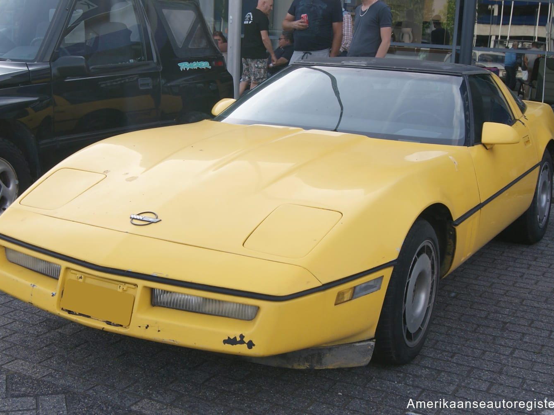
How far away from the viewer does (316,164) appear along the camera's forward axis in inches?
126

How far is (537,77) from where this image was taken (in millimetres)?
11408

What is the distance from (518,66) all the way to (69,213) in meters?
11.0

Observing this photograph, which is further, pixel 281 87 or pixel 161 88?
pixel 161 88

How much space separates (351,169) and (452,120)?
1.02 metres

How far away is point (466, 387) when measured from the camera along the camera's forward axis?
2901 millimetres

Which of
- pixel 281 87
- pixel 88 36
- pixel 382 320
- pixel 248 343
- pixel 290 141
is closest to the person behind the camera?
pixel 248 343

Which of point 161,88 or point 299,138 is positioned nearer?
point 299,138

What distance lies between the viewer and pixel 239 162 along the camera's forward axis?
10.5 feet

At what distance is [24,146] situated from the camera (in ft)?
16.4

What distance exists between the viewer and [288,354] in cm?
270

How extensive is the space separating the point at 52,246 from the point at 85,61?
276cm

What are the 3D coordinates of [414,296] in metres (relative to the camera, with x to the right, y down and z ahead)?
(0.63, 0.41, 3.09)

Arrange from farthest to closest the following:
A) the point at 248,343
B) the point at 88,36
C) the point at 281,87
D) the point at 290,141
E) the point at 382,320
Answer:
the point at 88,36 → the point at 281,87 → the point at 290,141 → the point at 382,320 → the point at 248,343

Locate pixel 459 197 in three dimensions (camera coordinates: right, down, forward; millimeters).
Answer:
(916, -49, 3398)

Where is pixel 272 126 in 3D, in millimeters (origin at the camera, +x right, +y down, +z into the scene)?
(-29, -471, 3936)

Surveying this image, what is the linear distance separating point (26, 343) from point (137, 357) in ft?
1.82

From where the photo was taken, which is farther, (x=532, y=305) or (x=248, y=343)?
(x=532, y=305)

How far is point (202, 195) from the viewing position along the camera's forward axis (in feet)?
9.42

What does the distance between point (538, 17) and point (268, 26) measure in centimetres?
507

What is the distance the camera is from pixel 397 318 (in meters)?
2.87

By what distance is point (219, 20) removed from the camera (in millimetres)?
14328

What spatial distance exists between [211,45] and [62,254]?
14.2 feet
